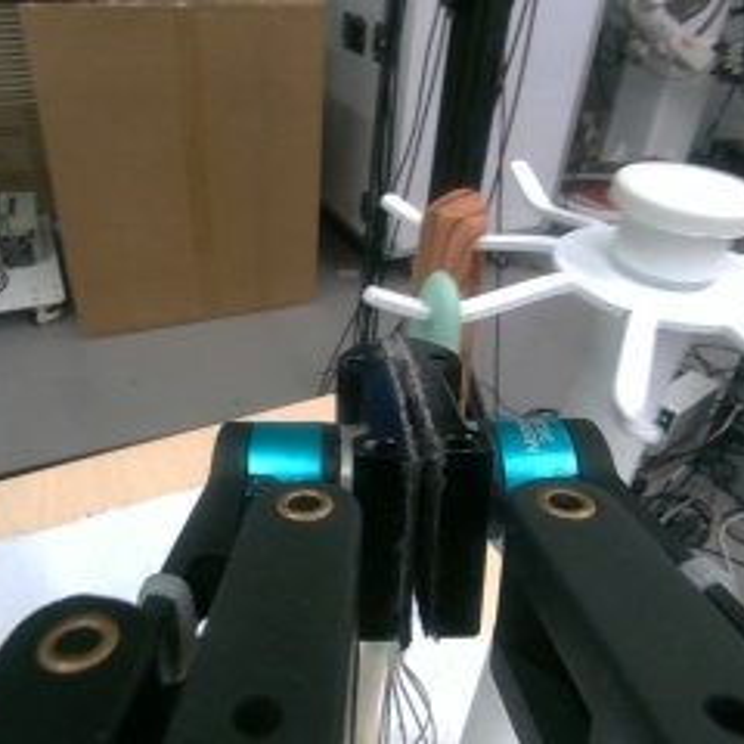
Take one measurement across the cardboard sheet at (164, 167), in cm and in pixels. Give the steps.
True size ≈ 74.2 cm
Opposite edges: (51, 170), (321, 164)
Size in the image = sqrt((321 - 51)^2 + (170 - 164)^2) = 270 px
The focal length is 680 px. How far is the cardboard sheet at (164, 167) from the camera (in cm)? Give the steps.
Distance = focal length * true size / size in the image = 680 * 74.2 / 270 = 186.9 cm
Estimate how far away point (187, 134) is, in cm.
177.2
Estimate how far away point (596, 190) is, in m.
2.700
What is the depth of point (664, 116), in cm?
268.3
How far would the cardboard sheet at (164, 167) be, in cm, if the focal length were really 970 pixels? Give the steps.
Distance = focal length * true size / size in the image = 970 * 74.2 / 270 = 266.6 cm
